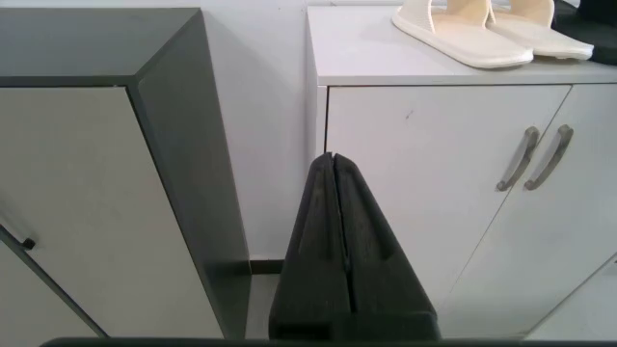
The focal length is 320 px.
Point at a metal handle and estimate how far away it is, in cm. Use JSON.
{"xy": [527, 145], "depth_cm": 36.6}
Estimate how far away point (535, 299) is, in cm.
60.9
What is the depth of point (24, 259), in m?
0.475
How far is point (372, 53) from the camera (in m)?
0.363
